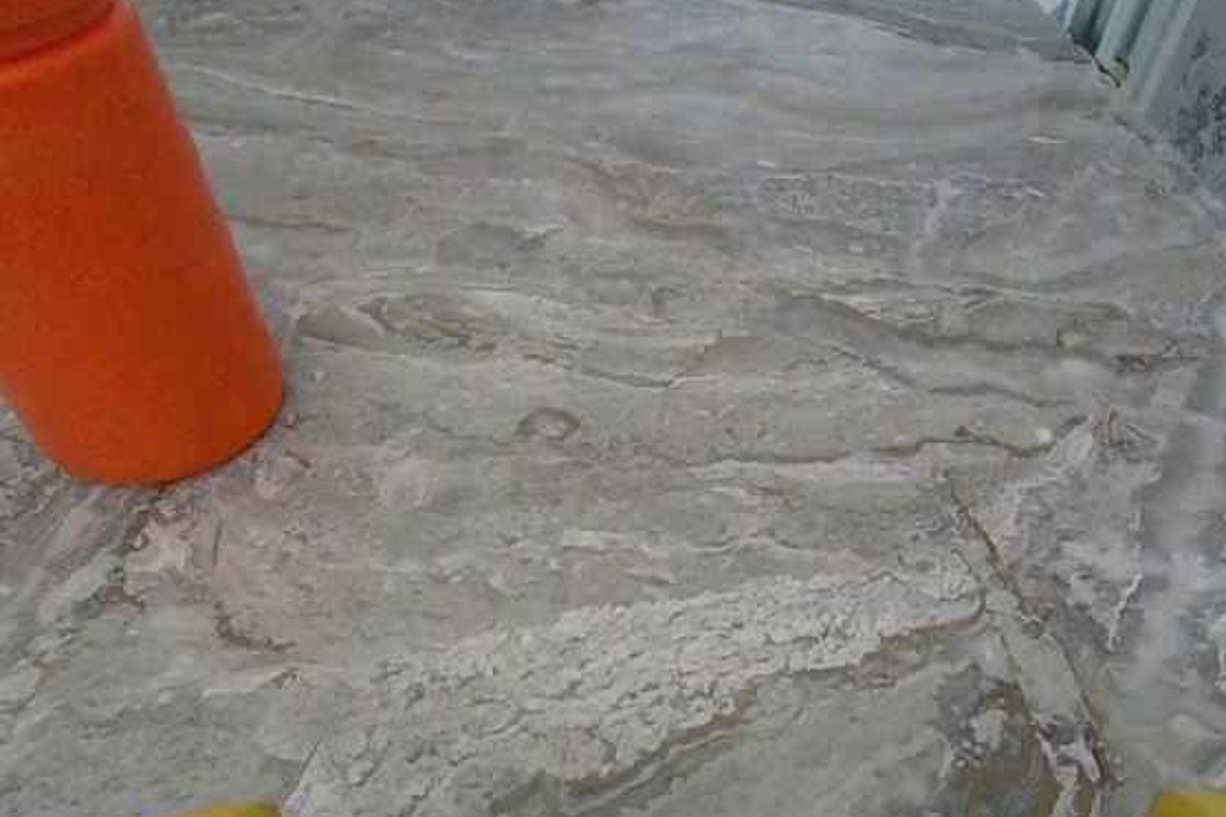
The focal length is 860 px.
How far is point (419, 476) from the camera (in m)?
0.197
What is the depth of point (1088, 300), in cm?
25.5
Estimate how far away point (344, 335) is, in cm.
22.6
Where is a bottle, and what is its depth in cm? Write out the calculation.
Position in the image: (139, 357)
Edge pixels: (141, 29), (141, 483)
Size in pixels = 483 − 29 = 454 px
Actual size ≈ 9.1 cm
Depth = focal length × actual size / size in pixels = 860 × 9.1 / 454 = 17.2 cm
